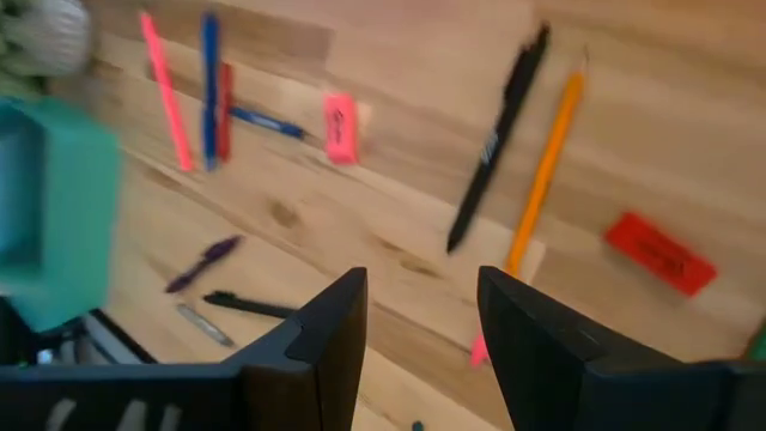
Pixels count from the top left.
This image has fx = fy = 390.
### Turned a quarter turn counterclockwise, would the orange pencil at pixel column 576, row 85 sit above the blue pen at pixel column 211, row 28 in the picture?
yes

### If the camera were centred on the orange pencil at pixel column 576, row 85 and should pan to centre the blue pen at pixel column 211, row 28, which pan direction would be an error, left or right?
right

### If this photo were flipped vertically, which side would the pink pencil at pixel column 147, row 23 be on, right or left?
left

